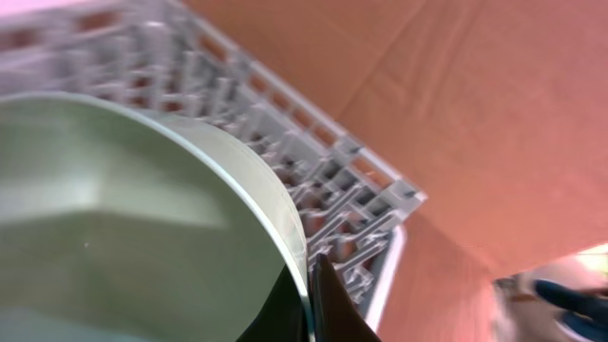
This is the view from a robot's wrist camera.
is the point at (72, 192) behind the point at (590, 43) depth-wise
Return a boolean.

False

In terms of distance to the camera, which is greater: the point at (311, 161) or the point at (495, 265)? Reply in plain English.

Comparing the point at (311, 161) with the point at (495, 265), the object at greater depth is the point at (495, 265).

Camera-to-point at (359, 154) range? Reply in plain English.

The camera's distance to the point at (359, 154) comes out to 41.2 cm.

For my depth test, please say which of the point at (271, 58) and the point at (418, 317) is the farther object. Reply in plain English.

Given the point at (271, 58) and the point at (418, 317), the farther one from the lens is the point at (271, 58).

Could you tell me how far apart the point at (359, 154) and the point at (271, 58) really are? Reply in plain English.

The vector from the point at (359, 154) to the point at (271, 58) has a length of 22.9 cm.

